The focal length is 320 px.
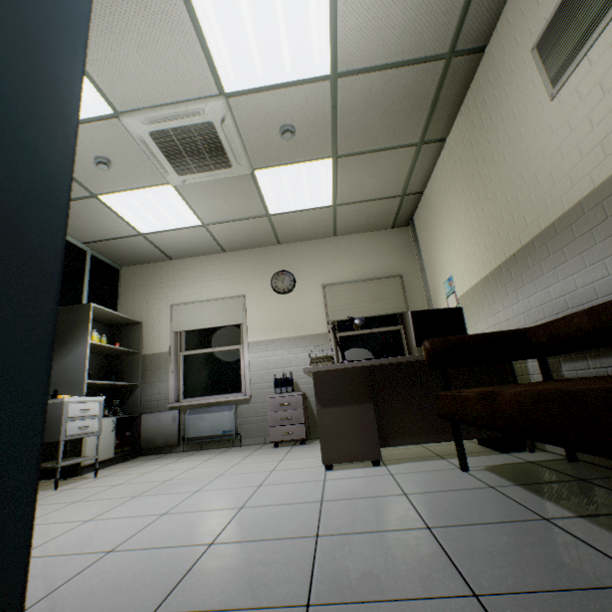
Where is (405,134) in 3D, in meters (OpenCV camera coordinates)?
(1.10, -1.90, 3.56)

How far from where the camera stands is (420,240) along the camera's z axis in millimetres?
5091

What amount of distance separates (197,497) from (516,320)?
9.68 feet

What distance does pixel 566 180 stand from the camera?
207 centimetres

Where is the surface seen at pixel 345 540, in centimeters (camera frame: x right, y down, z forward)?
(17, 102, 138)

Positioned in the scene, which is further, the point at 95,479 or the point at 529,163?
the point at 95,479

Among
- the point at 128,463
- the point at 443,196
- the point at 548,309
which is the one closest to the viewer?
the point at 548,309

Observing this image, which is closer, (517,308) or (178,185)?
(517,308)

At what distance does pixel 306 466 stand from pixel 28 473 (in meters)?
2.94

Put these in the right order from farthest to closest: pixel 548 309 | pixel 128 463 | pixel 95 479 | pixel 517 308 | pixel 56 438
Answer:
pixel 128 463 > pixel 95 479 > pixel 56 438 > pixel 517 308 > pixel 548 309

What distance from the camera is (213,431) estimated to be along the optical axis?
4.86 metres

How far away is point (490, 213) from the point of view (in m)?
3.00

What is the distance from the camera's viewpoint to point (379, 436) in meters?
2.75

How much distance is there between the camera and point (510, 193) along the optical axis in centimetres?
265

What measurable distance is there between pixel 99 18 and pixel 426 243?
432 centimetres

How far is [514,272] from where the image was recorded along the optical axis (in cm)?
273

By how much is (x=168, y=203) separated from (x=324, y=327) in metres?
2.95

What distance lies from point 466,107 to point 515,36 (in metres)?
0.83

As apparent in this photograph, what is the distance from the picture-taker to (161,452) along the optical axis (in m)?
4.96

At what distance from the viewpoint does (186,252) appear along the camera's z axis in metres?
5.62

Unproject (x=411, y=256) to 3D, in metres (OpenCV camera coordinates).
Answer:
(1.80, -0.85, 5.47)

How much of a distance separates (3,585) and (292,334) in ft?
16.3

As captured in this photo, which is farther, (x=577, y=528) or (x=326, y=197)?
(x=326, y=197)
